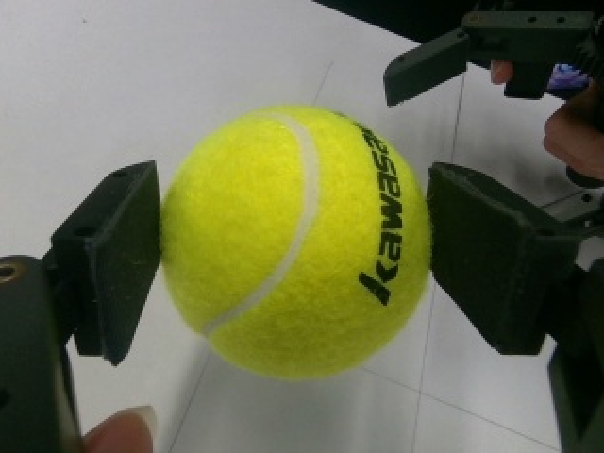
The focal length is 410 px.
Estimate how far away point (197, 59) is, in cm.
25.3
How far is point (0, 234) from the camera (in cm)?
17.6
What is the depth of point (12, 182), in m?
0.188
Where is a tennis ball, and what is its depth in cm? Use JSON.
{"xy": [295, 231], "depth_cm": 6.6}
